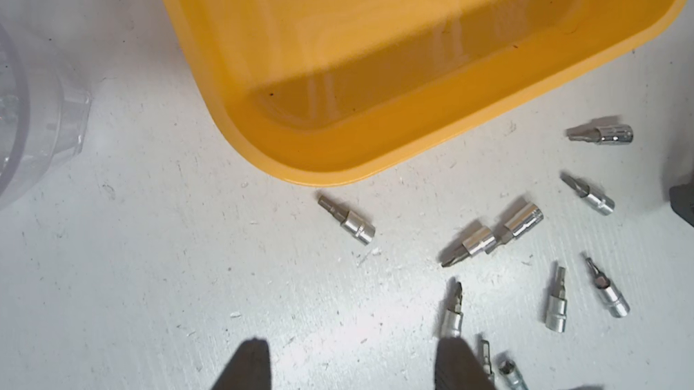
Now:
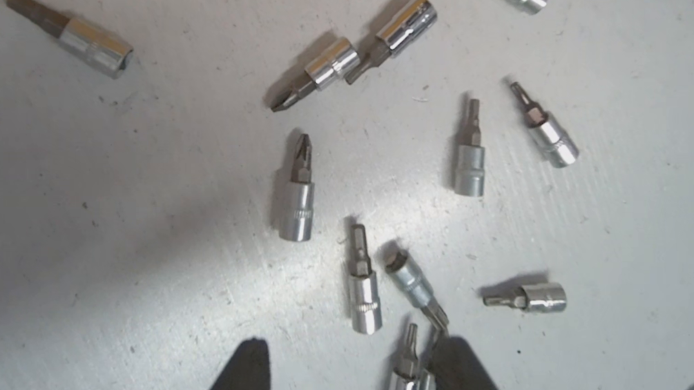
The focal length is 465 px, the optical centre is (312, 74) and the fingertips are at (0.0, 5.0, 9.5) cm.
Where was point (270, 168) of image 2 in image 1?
[436, 299]
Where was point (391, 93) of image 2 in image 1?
[509, 259]
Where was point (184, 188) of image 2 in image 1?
[389, 307]
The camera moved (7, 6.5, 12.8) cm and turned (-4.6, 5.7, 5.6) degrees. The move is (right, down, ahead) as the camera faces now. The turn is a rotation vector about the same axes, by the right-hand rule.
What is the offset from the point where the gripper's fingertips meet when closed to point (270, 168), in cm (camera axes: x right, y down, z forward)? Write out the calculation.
Same point in image 1: (436, 299)
Lens distortion: small
Without the rotation = (436, 299) rotated by (4.6, -5.7, -5.6) degrees = (403, 240)
Parallax in x = 403 − 270 = 133 px
Pixels from centre = 403 − 312 = 91 px
Depth = (focal length × move right − pixels from centre × move ahead) / parallax = (465 × 7 − 91 × 12.8) / 133 = (3255 − 1164.8) / 133 = 2090.2 / 133 = 15.7 cm
Right of the camera ≈ -1.4 cm
Down from the camera ≈ 3.0 cm
From the fingertips = (right, down, depth) − fingertips = (-1.4, 3.0, 15.7) − (0.0, 5.0, 9.5) = (-1.4, -2.0, 6.2) cm
Between the fingers? no
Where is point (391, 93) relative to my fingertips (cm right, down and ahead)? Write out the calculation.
Same point in image 1: (509, 259)
Lens distortion: small, but non-square pixels can throw off triangulation
Depth by eye ≈ 17.4 cm
Right of the camera = (x − centre x) × depth / focal length = (391 − 312) × 17.4 / 465 = 3.0 cm
Down from the camera = (y − centre y) × depth / focal length = (93 − 74) × 17.4 / 465 = 0.7 cm
From the fingertips = (right, down, depth) − fingertips = (3.0, 0.7, 17.4) − (0.0, 5.0, 9.5) = (3.0, -4.3, 7.9) cm
Between the fingers? no
